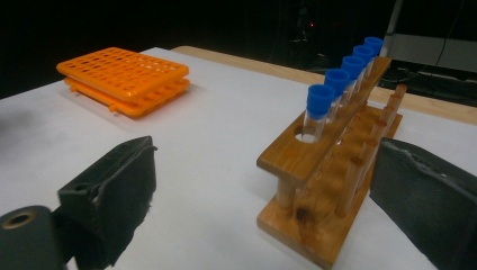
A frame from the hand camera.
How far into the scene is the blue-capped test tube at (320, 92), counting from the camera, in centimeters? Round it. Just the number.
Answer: 16
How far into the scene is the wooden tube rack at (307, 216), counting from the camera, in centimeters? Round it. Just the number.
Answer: 21
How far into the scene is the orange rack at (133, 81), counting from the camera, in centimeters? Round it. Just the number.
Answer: 38
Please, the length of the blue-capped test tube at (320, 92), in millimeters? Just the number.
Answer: 42
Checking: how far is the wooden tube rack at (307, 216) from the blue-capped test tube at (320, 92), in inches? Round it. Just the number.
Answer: 4
